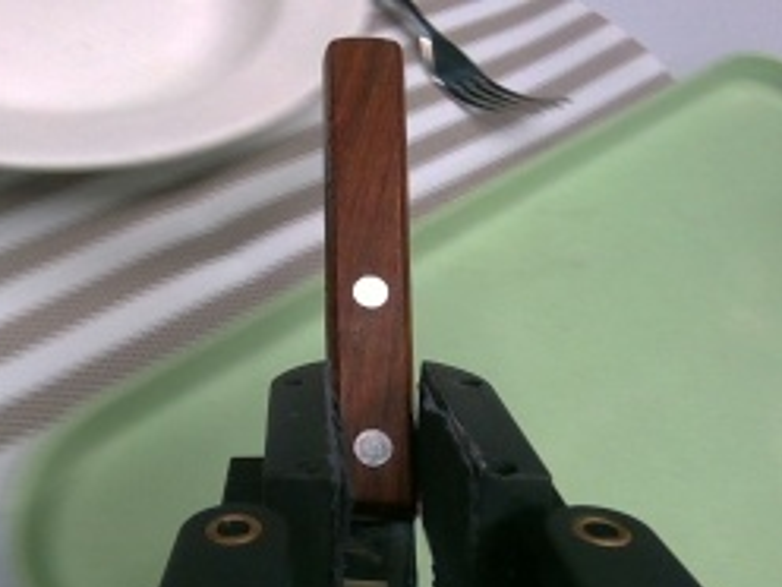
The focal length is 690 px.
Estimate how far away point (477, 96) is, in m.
0.273
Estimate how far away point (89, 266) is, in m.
0.199
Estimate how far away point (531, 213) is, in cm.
24.2
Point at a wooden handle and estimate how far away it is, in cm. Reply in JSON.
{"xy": [367, 320], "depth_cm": 9.3}
